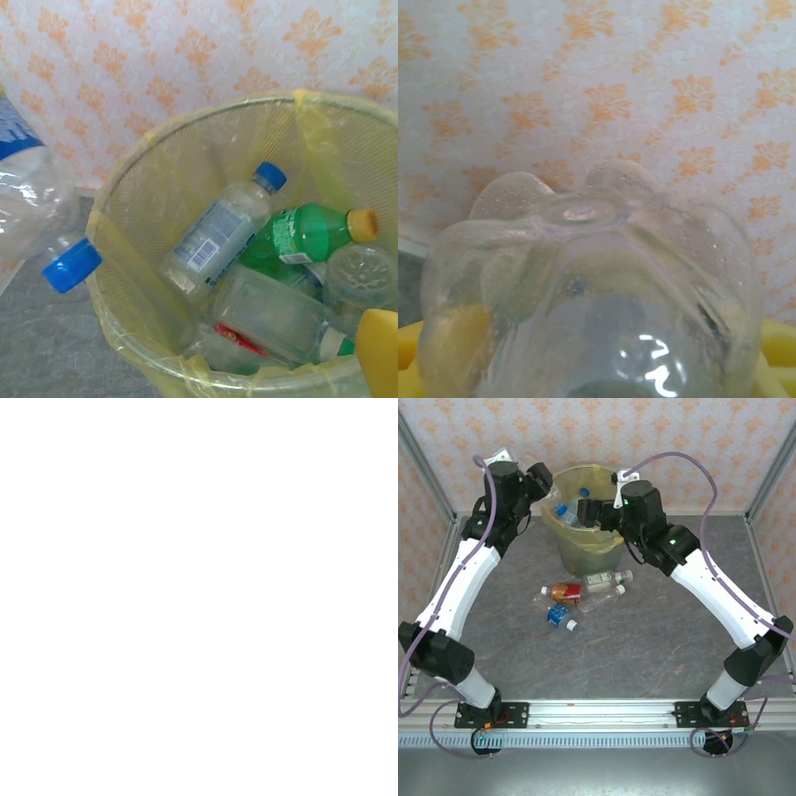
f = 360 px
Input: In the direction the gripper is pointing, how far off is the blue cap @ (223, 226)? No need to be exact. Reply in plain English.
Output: 237 mm.
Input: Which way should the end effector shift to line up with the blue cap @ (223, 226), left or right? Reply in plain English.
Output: Right, as far as I can tell.
